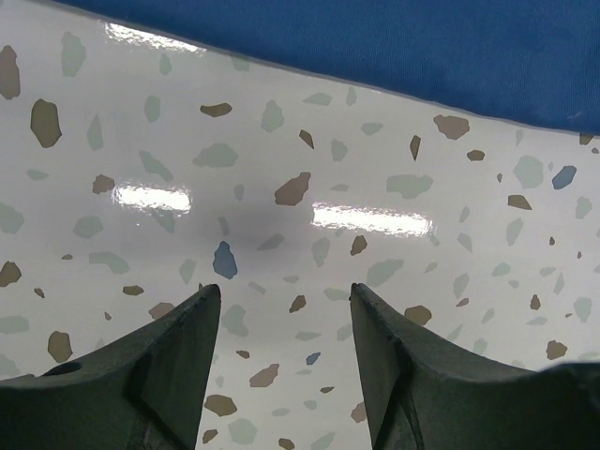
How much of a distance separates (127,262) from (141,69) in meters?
0.093

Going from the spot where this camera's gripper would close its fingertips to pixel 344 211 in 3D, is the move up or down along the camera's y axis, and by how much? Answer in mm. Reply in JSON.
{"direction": "up", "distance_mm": 33}

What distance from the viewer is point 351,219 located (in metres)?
0.198

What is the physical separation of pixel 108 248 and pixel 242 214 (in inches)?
2.74

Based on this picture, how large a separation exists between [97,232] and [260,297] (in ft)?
0.294

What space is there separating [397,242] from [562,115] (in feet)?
0.349

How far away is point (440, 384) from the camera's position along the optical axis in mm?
55

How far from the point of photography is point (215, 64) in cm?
16.3

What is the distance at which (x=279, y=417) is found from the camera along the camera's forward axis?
238 mm

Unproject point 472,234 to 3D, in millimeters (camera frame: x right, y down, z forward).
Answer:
(97, 4, 213)

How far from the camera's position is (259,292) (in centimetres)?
20.5

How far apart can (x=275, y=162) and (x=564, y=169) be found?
166 millimetres

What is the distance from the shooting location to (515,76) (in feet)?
0.585

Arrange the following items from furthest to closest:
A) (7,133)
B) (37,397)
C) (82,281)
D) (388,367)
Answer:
(82,281) → (7,133) → (388,367) → (37,397)

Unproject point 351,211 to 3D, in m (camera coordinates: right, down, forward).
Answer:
(0.024, -0.009, 0.197)

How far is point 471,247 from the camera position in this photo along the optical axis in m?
0.216

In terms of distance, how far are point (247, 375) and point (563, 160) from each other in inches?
8.82

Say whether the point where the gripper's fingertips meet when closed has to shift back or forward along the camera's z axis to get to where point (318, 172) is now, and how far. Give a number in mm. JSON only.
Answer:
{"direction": "forward", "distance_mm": 39}

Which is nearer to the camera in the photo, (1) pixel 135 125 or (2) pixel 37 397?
(2) pixel 37 397

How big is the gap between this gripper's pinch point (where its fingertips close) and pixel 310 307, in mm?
70

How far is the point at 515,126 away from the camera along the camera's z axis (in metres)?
0.194

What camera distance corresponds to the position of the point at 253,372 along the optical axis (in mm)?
223

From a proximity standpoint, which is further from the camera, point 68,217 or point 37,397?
point 68,217

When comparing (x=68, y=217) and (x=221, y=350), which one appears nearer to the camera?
(x=68, y=217)

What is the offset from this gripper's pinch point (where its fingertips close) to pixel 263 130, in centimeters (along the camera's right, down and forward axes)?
(-1.2, -7.1, 2.8)

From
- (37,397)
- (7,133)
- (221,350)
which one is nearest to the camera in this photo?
(37,397)

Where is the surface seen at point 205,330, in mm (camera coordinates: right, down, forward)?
(-34, 34, 123)
